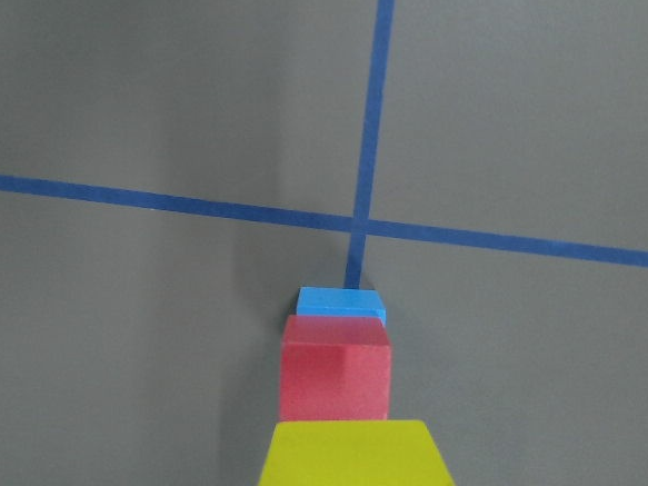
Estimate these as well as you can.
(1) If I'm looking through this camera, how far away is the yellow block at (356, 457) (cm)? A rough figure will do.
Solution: About 16 cm
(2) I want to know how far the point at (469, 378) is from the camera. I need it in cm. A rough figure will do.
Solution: About 34 cm
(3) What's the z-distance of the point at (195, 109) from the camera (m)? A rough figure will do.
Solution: About 0.32 m
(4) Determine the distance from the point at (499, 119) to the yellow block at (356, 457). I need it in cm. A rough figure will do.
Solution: About 24 cm
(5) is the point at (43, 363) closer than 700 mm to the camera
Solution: Yep
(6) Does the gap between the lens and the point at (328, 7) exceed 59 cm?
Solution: Nope
